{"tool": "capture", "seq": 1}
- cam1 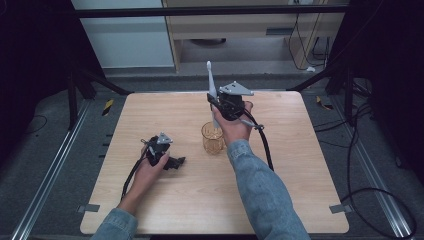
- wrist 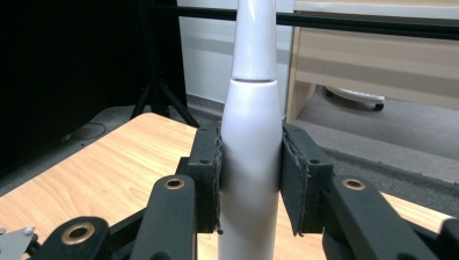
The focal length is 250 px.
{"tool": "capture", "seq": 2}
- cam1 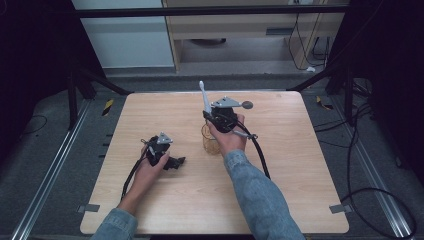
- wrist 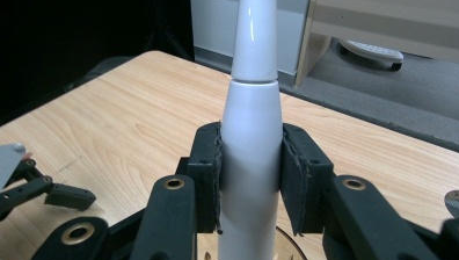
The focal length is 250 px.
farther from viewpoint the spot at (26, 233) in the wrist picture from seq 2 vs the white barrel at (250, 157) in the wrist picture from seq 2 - The spot at (26, 233) in the wrist picture from seq 2.
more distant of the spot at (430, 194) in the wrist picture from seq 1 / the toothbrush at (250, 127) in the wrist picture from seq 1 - The spot at (430, 194) in the wrist picture from seq 1.
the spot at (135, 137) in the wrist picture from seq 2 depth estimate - 33.6 cm.
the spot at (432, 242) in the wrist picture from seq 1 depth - 6.2 cm.
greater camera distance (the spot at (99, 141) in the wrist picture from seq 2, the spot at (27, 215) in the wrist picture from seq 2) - The spot at (99, 141) in the wrist picture from seq 2.
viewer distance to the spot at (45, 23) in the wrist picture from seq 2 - 107.1 cm.
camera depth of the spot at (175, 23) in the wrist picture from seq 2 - 132.0 cm.
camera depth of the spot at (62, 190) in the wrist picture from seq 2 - 23.4 cm.
